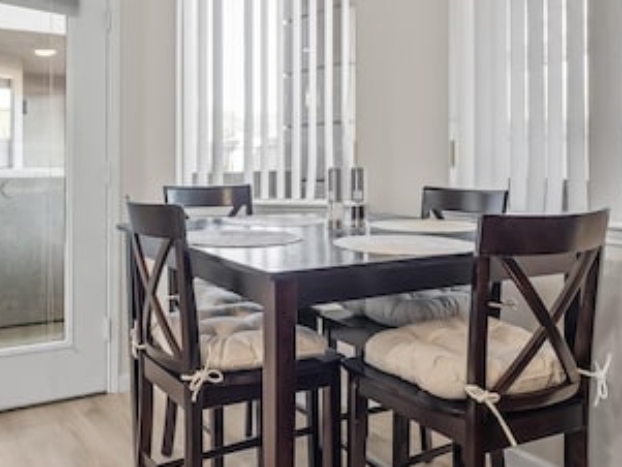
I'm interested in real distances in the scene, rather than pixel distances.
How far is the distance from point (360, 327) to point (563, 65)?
1165 millimetres

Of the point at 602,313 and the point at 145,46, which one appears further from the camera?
the point at 145,46

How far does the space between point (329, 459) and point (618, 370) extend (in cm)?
100

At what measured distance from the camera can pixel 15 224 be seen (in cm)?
294

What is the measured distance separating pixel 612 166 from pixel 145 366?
156 centimetres

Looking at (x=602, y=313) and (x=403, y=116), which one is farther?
(x=403, y=116)

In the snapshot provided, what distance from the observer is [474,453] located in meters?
1.51

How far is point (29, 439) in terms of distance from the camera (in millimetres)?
2693

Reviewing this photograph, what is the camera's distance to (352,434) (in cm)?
184

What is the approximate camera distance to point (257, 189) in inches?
130

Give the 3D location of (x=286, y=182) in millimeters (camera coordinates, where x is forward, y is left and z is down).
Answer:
(3290, 127, -248)

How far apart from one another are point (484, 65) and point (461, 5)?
0.30m

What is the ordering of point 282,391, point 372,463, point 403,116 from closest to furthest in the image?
point 282,391
point 372,463
point 403,116

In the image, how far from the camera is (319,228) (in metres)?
2.22

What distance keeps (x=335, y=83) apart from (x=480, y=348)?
198 cm

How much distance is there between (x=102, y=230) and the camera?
10.4 ft

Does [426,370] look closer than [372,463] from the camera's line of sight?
Yes

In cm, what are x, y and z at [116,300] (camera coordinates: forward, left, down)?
(321, 93, 32)

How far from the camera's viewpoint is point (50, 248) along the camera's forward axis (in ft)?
10.00

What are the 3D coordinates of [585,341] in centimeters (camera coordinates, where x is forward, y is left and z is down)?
(170, -64, 25)

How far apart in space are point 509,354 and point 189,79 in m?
2.17

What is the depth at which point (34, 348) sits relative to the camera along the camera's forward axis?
9.90 feet

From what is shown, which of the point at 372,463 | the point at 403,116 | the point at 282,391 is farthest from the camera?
the point at 403,116
